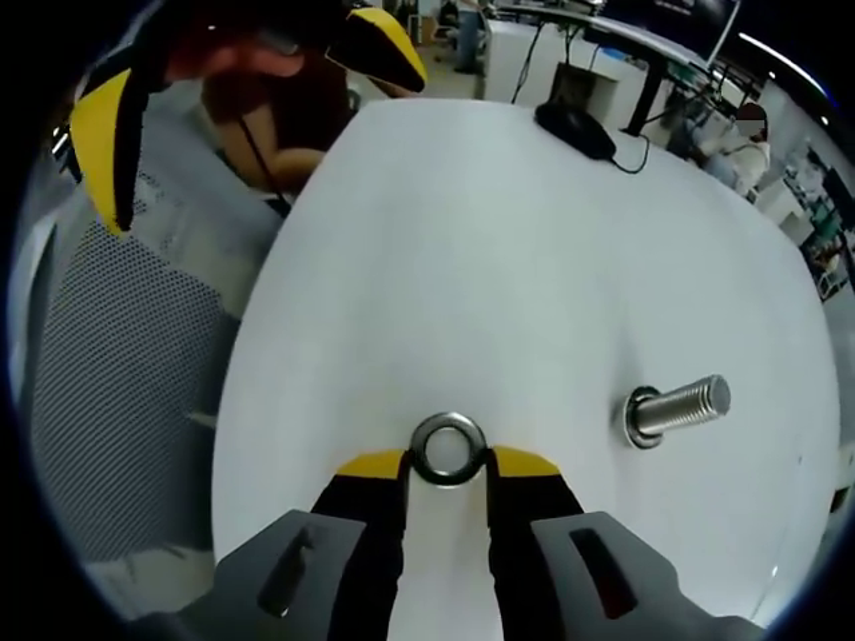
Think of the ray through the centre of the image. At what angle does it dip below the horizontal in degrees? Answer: 64°
